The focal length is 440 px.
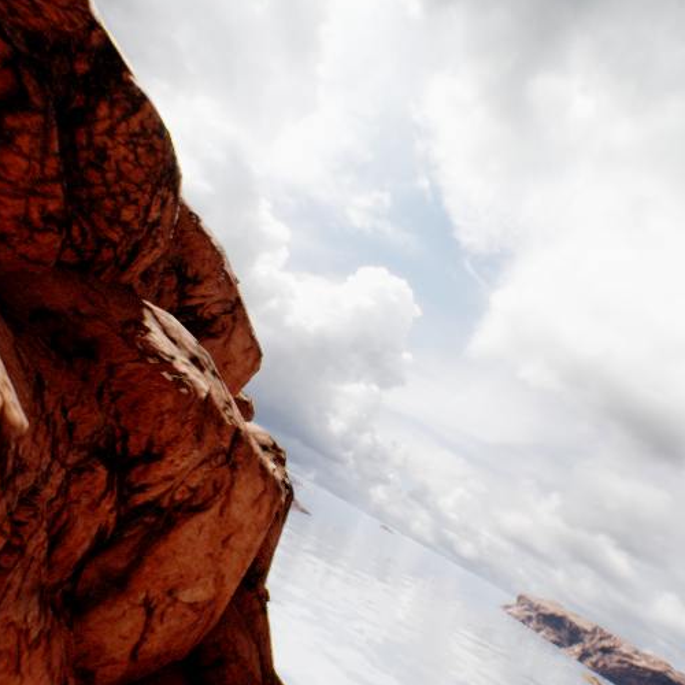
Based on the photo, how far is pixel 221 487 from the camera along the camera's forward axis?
1949cm

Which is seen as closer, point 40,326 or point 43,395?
point 43,395

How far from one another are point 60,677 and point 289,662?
33.4 m

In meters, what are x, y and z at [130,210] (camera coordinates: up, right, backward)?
(4.32, -6.89, -15.31)

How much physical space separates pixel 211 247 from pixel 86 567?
19180mm

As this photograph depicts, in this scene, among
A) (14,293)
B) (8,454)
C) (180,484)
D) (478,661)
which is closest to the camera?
(8,454)

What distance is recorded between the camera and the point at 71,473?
1179 centimetres

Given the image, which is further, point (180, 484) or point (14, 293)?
point (180, 484)

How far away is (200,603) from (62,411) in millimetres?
12691

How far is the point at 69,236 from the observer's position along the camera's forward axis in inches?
528

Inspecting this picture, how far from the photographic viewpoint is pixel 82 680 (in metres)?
15.9

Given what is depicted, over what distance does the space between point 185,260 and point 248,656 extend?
22.2 meters

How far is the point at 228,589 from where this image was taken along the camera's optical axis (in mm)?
20915

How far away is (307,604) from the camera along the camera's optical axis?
56268 millimetres

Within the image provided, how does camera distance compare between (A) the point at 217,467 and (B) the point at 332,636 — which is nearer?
(A) the point at 217,467

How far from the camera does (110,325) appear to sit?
1411cm

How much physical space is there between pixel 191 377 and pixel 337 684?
3718 centimetres

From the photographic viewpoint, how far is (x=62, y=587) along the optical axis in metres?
12.4

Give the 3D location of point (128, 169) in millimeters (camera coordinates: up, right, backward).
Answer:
(5533, -6812, -14993)

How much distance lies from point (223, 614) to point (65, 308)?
58.6 ft

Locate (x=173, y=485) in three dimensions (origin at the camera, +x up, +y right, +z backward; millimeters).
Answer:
(-4904, -5684, -15282)

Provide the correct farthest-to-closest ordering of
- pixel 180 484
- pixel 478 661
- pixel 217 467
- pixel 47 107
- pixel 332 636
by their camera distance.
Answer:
1. pixel 478 661
2. pixel 332 636
3. pixel 217 467
4. pixel 180 484
5. pixel 47 107

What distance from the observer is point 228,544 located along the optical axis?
2042 cm
